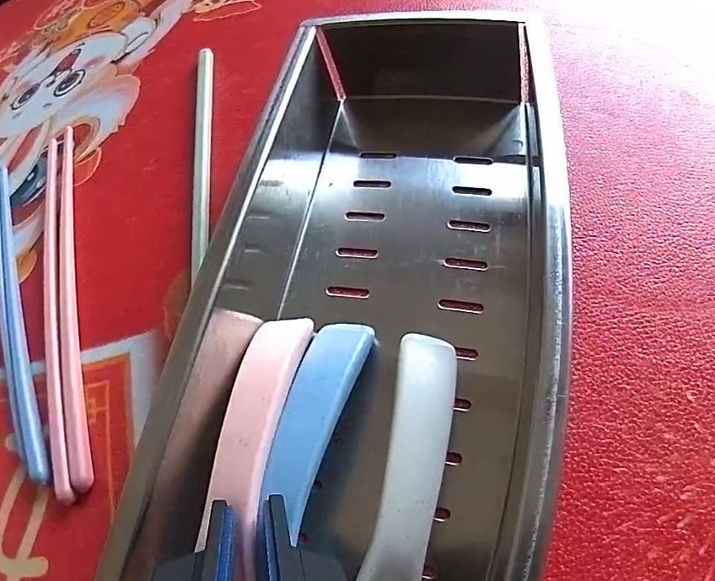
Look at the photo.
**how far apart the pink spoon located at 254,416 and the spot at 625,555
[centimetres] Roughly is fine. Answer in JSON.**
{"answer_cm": 11}

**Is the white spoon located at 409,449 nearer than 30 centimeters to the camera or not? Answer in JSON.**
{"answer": true}

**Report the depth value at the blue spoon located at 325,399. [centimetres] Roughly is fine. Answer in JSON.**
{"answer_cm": 13}

